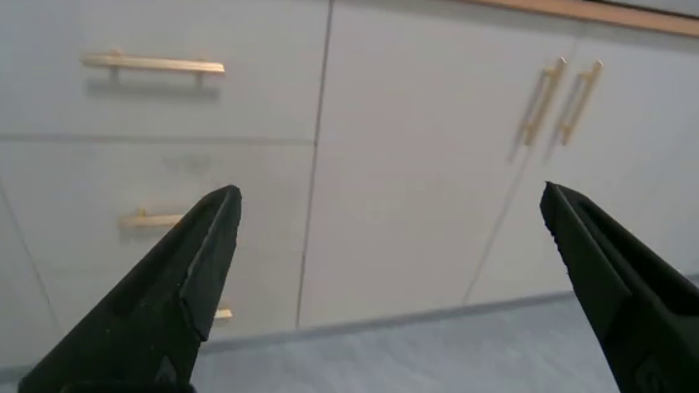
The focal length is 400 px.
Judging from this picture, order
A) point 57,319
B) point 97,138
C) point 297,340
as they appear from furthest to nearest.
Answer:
1. point 297,340
2. point 57,319
3. point 97,138

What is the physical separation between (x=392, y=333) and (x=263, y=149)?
2.015 feet

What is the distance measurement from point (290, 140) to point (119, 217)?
29.1 cm

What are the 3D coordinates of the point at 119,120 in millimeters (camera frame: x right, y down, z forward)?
(-307, -101, 544)

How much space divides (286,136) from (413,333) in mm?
643

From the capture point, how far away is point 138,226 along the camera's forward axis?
2.129 ft

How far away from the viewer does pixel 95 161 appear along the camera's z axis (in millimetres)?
568

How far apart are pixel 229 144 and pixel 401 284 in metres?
0.542

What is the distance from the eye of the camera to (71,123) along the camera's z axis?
1.736ft

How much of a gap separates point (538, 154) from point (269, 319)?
2.247 ft

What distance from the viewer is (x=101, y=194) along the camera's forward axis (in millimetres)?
600

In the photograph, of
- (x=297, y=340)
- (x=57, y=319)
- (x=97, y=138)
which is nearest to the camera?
(x=97, y=138)

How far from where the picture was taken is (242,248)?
2.447 feet

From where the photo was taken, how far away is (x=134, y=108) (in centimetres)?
54.1

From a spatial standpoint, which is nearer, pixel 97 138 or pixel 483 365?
pixel 97 138

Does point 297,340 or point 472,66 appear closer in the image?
point 472,66

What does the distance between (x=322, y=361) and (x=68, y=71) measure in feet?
2.430

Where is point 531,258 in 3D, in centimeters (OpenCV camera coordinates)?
(48.2, 16.4, 103.9)

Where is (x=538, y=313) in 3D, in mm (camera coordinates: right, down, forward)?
(548, 340, 1131)

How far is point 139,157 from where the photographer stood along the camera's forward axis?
0.583 m

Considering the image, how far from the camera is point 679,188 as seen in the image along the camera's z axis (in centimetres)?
103.5

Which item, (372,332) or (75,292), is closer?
(75,292)

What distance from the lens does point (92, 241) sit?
0.646 meters
